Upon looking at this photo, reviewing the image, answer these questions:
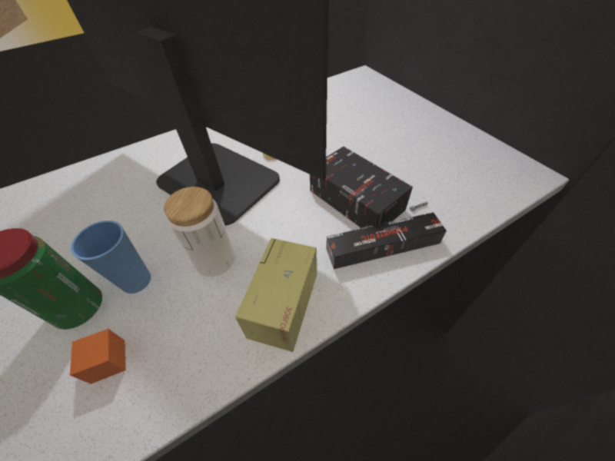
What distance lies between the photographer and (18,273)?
13.88 inches

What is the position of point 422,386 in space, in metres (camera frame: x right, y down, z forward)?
(0.418, 0.569, 1.124)

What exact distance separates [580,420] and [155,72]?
3.736 ft

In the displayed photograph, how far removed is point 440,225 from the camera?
0.50 m

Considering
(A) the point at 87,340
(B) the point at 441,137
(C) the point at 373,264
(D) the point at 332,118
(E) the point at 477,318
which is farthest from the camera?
(E) the point at 477,318

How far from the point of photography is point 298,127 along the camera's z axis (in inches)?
15.38

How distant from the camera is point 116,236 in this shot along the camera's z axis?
0.45 metres

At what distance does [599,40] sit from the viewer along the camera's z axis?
0.49 metres

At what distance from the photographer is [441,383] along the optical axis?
1128 millimetres

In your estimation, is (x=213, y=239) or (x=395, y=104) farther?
(x=395, y=104)

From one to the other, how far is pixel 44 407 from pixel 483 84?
94.2 cm

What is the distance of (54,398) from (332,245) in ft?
1.38

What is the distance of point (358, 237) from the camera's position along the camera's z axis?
1.622 feet

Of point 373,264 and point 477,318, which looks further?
point 477,318

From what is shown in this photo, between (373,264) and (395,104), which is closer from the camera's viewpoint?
(373,264)

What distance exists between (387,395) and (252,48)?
115.6 cm

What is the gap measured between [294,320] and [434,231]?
27.2 cm

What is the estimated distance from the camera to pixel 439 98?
2.575ft

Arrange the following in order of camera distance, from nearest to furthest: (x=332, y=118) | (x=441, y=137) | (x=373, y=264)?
(x=373, y=264), (x=441, y=137), (x=332, y=118)

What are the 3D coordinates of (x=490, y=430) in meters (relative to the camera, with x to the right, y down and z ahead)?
(0.611, 0.670, 1.034)

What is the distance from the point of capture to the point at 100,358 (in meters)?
0.38

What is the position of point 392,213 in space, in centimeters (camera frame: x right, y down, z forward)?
(14.7, -2.9, 53.5)

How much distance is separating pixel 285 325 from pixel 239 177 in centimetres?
36.8
